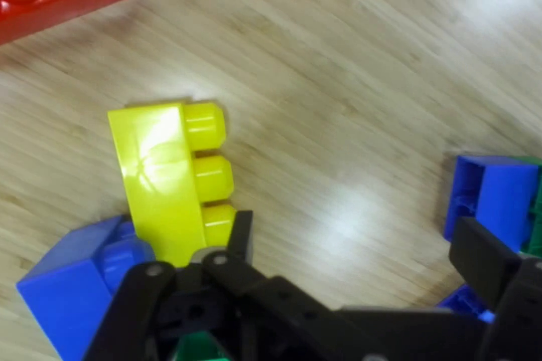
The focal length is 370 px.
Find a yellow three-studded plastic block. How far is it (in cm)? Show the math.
Location: (168, 183)
Opposite edges: (125, 193), (231, 168)
Size in pixels = sqrt((231 - 125)^2 + (193 - 168)^2) = 109 px
Physical size ≈ 5.7 cm
Depth = focal length * physical size / size in pixels = 370 * 5.7 / 109 = 19.3 cm
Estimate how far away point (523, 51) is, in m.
0.236
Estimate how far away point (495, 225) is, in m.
0.244
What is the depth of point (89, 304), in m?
0.176
